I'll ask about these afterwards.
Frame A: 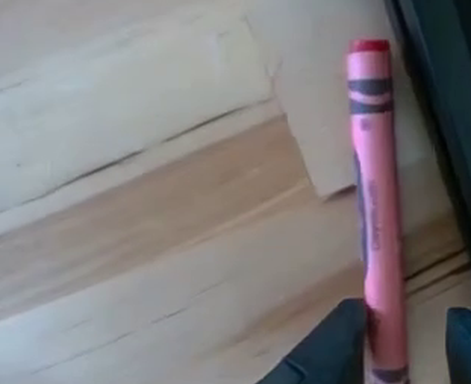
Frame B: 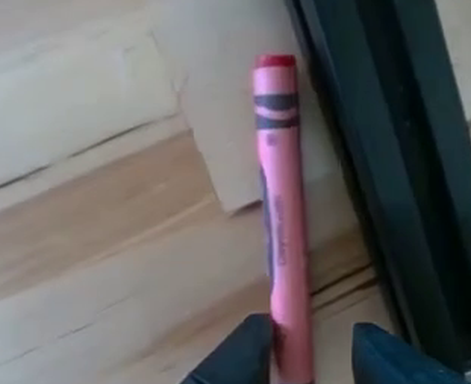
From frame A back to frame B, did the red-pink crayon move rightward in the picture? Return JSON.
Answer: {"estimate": "no"}
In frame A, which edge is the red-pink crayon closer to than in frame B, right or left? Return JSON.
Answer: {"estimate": "right"}
